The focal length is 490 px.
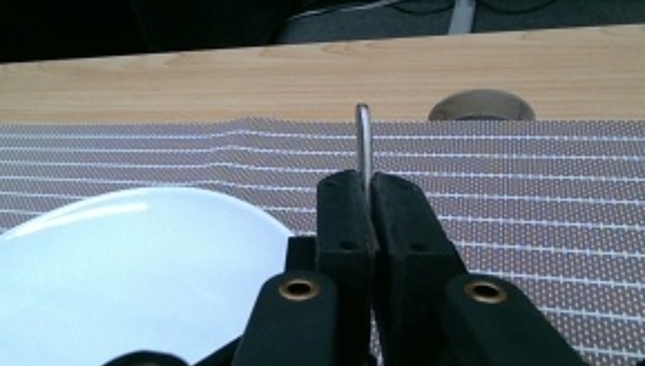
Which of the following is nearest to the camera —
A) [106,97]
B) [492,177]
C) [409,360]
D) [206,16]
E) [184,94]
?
[409,360]

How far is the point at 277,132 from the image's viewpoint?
263 mm

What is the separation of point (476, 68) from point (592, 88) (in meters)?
0.06

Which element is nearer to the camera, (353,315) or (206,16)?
(353,315)

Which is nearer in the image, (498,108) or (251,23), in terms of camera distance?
(498,108)

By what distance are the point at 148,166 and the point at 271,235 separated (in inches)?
4.46

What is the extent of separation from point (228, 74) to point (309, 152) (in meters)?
0.11

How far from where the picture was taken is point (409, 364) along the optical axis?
0.257 ft

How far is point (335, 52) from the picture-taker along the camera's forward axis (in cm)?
31.6

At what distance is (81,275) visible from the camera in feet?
0.68

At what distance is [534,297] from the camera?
16.5cm

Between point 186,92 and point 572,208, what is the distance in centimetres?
23.7

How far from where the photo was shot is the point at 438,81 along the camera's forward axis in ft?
0.89

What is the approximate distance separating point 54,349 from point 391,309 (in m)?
0.16

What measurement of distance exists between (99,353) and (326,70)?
20.0cm

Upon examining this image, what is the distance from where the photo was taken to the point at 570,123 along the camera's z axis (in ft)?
0.73

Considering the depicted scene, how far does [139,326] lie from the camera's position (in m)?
0.18

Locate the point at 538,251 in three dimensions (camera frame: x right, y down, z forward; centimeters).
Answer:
(8.0, 2.5, 17.8)

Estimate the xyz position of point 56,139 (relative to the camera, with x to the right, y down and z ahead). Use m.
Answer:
(-0.170, -0.028, 0.309)

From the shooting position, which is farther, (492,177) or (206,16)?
(206,16)

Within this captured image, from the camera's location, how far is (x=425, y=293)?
0.07 metres

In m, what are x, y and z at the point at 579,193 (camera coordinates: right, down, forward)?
(0.103, 0.004, 0.194)

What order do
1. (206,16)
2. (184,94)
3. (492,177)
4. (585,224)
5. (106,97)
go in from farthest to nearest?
(206,16)
(106,97)
(184,94)
(492,177)
(585,224)
